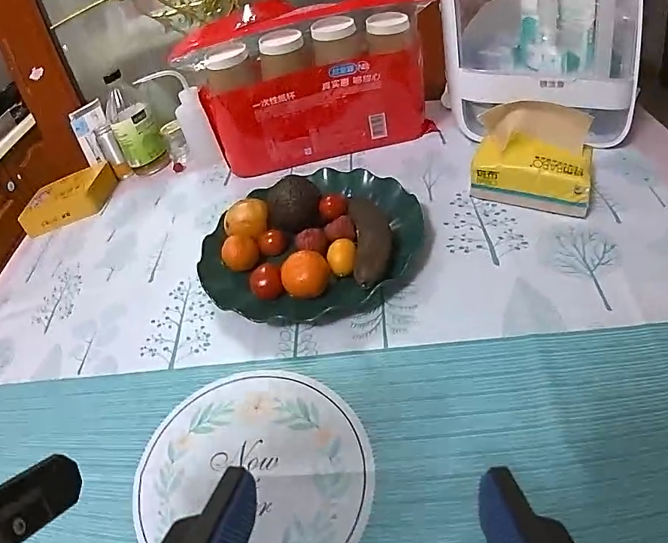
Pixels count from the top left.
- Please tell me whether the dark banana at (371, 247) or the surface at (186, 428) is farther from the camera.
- the dark banana at (371, 247)
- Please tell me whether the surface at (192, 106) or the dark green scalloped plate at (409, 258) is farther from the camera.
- the surface at (192, 106)
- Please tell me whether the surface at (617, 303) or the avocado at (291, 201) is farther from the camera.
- the avocado at (291, 201)
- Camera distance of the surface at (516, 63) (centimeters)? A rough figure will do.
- approx. 53cm
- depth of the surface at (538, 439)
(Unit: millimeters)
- approx. 297mm
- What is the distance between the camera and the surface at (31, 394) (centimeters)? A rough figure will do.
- approx. 44cm
